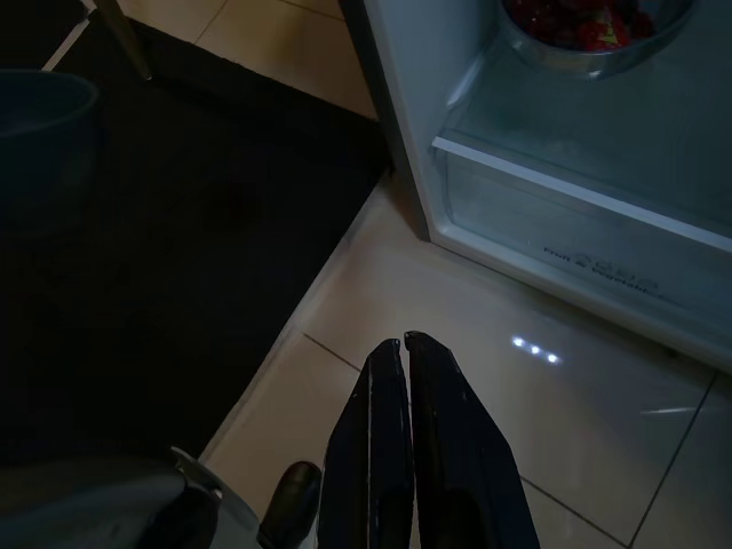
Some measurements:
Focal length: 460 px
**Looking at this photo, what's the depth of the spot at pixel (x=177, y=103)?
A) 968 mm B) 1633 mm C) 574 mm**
A)

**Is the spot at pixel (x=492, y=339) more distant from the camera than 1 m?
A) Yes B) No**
B)

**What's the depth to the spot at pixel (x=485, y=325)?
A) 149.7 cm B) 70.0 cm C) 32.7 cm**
B)

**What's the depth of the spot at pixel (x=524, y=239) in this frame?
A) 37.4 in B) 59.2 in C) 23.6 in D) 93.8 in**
C)

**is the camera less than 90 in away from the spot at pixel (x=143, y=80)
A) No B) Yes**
B)

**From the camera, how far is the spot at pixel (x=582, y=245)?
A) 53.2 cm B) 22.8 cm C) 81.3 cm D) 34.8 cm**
A)

